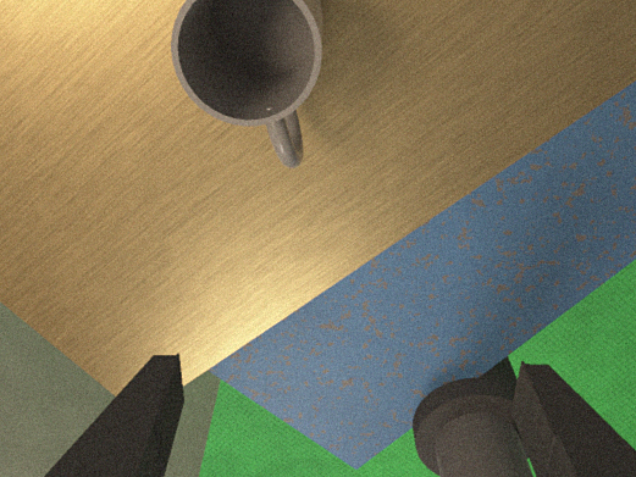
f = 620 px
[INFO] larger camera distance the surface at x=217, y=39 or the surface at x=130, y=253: the surface at x=130, y=253
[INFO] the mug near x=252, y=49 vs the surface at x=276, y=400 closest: the mug near x=252, y=49
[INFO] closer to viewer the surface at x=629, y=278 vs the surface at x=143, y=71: the surface at x=143, y=71
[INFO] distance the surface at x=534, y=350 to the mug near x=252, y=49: 1.024 m
